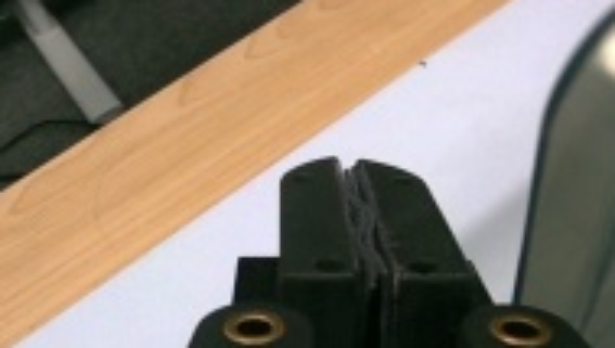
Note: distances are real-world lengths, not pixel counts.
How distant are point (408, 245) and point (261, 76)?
264 millimetres

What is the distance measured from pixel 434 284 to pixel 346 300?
0.035 ft

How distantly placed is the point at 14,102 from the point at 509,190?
140.2 cm

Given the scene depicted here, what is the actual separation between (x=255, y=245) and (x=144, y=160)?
9.3 cm

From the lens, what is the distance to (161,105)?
346mm

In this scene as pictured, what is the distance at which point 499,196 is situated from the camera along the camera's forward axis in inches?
9.83

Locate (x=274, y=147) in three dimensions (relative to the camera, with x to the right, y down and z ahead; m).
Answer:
(-0.014, -0.011, 0.315)

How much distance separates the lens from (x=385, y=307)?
0.09 meters

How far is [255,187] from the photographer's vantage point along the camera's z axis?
27.4cm

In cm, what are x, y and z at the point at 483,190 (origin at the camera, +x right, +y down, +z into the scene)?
(6.2, 0.6, 25.3)

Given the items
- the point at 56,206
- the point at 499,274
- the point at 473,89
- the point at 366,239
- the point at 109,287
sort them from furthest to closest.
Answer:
the point at 56,206 → the point at 473,89 → the point at 109,287 → the point at 499,274 → the point at 366,239

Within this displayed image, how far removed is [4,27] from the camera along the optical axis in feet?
5.41

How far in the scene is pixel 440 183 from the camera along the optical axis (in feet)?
0.85

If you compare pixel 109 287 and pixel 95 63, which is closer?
pixel 109 287

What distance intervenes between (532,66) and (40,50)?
142.1cm

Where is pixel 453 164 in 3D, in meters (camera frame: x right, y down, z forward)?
(0.054, -0.003, 0.263)

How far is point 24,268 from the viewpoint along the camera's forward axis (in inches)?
11.60

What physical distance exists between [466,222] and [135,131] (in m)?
0.17

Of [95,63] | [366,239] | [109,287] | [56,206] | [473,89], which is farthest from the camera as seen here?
[95,63]

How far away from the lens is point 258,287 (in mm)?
96

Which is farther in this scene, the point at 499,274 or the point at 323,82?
the point at 323,82

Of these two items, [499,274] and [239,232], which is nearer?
[499,274]

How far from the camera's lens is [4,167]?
52.95 inches
